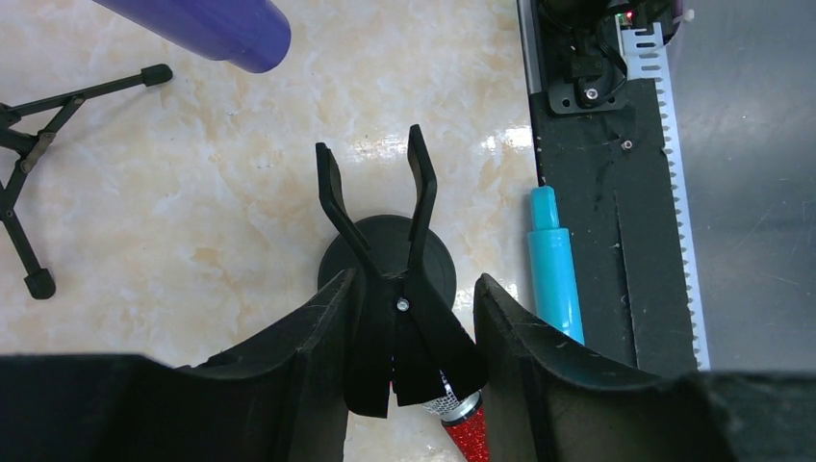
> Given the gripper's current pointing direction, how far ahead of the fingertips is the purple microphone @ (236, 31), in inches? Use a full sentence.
Along the tool axis, the purple microphone @ (236, 31) sits beyond the tool tip by 1.6 inches.
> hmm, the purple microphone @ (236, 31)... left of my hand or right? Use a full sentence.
To bring the tool in line with the purple microphone @ (236, 31), nudge it left.
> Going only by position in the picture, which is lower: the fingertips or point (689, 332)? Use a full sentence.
In the picture, point (689, 332) appears lower than the fingertips.
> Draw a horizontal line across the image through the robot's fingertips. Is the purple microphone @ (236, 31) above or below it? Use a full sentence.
In the image, the purple microphone @ (236, 31) is above the robot's fingertips.
